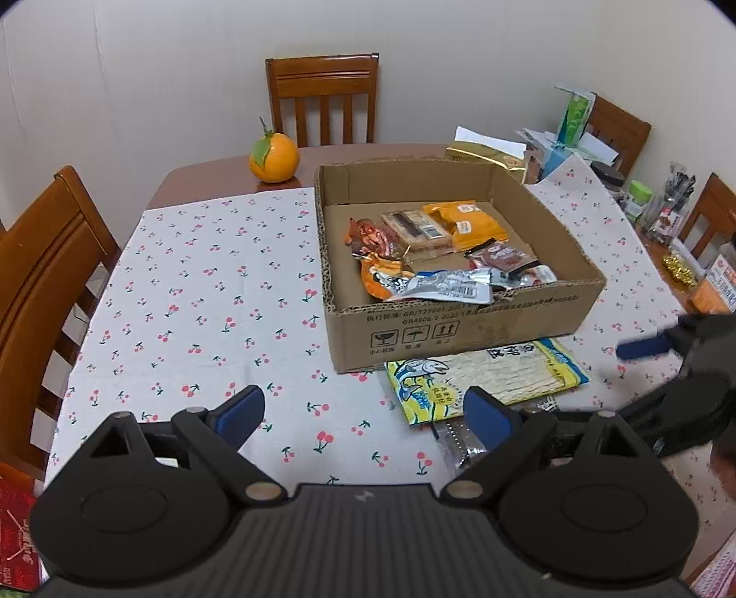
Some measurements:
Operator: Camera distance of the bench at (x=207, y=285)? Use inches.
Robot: 13.8 in.
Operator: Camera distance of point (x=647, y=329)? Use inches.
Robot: 12.7 in.
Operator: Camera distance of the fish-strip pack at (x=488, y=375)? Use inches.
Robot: 10.1 in.
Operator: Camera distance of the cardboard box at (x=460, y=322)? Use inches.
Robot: 10.1 in.
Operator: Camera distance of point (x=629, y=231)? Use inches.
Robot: 16.9 in.
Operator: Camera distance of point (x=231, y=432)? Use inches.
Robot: 4.1 in.
